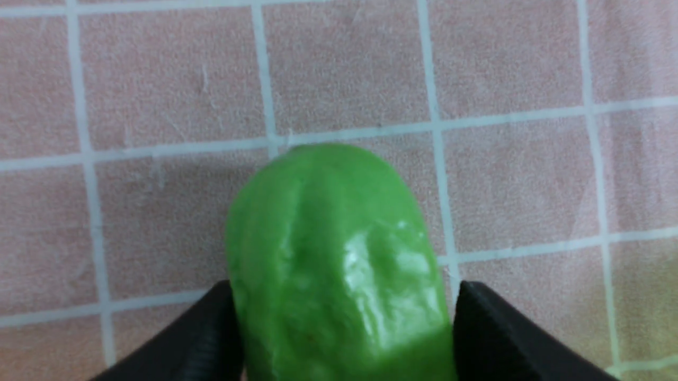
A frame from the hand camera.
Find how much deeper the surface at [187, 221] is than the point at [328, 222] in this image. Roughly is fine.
approximately 5 cm
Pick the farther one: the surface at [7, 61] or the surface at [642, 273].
the surface at [642, 273]
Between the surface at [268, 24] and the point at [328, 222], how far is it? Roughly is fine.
approximately 8 cm
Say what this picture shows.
A shiny, rounded green object sits between two dark gripper fingertips above a brownish-pink cloth with a pale grid pattern.
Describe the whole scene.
A glossy green object, possibly a pepper, is at the bottom centre of the view with a dark, blurry gripper finger on either side. Beneath it is a woven, brownish-pink cloth crossed by pale lines that form a grid. The right edge of the view has a yellowish-green tint.
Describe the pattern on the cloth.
The cloth has a grid of pale, light bluish-white lines.
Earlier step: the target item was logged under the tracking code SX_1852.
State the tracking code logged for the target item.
The tracking code logged for the target item is SX_1852.
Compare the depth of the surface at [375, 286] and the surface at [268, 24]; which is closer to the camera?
the surface at [375, 286]
